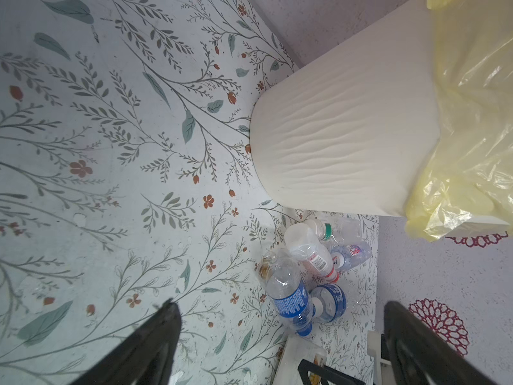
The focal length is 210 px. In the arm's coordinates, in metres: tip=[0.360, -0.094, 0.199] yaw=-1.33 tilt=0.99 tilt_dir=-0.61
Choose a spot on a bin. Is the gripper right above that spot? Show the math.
Bin: pixel (345, 150)
Where the gripper would land: (138, 260)
Offset right in the image ≈ 0.146 m
Offset up in the image ≈ 0.109 m
Image right, in the arm's axes = (cos(yaw), sin(yaw)) = (cos(-1.33), sin(-1.33)) = (0.238, -0.971)
Image up, in the arm's axes = (-sin(yaw), cos(yaw)) = (0.971, 0.238)
Move = offset right · image right + offset up · image up = 0.146 · (0.238, -0.971) + 0.109 · (0.971, 0.238) = (0.141, -0.116) m
New position = tip + move = (0.360, -0.094) + (0.141, -0.116) = (0.501, -0.210) m
Distance to move = √(0.141² + (-0.116)²) = 0.183 m
Lined up (within 0.02 m)? 0.183 ≥ 0.02, so no
